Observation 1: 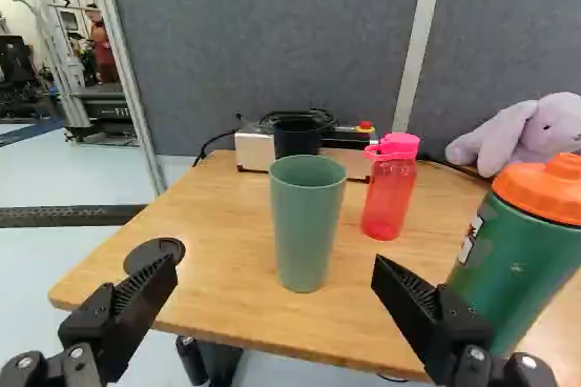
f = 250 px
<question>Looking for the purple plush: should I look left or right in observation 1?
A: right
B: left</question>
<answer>A</answer>
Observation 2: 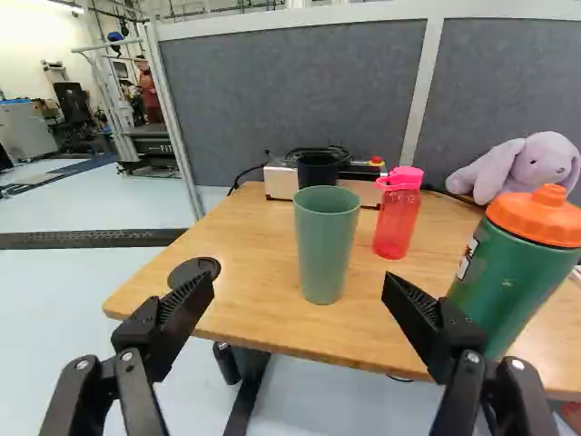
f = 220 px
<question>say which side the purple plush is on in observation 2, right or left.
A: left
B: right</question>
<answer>B</answer>
